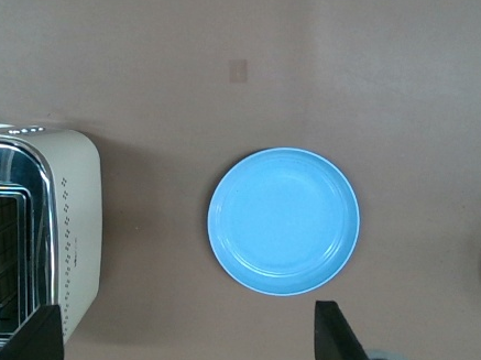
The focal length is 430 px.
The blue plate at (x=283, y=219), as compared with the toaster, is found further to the right in the image.
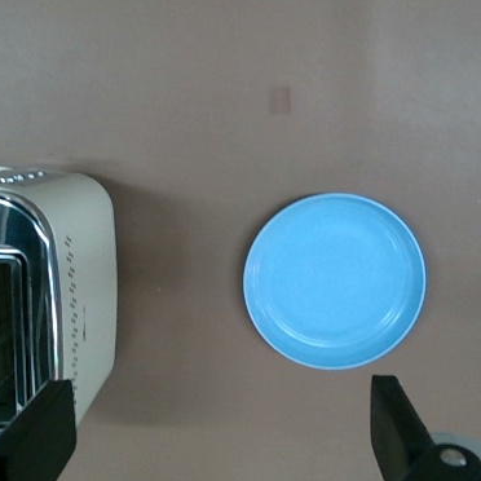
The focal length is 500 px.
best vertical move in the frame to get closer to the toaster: up
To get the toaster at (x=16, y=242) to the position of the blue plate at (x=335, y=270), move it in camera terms 11 in to the right, 2 in down and 7 in forward.
